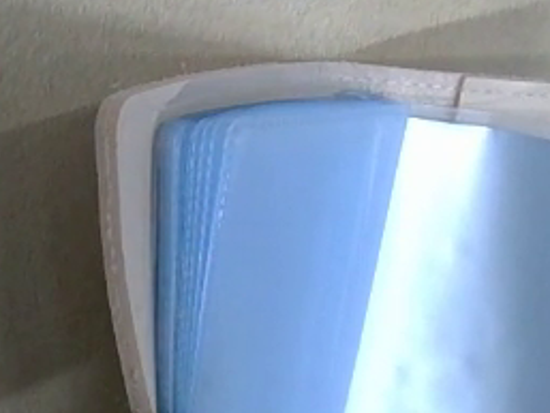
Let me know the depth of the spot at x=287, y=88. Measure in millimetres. 165 mm
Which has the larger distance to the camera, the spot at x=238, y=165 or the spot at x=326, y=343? the spot at x=326, y=343
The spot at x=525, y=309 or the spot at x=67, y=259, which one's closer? the spot at x=67, y=259
